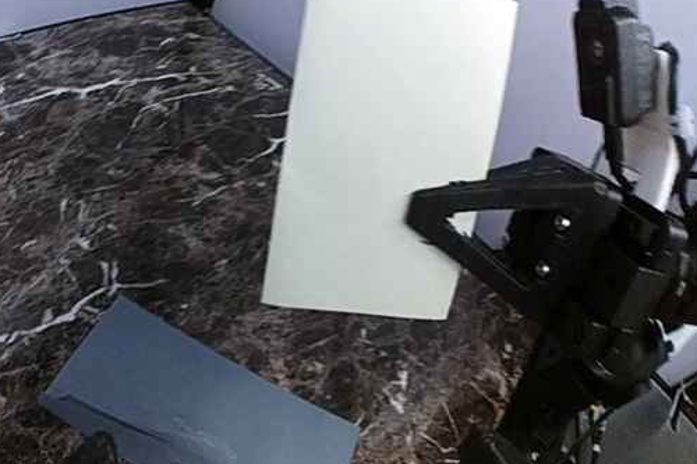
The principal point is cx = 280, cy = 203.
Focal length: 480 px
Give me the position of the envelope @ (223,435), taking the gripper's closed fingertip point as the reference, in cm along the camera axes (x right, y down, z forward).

(-4.3, 11.0, 21.9)

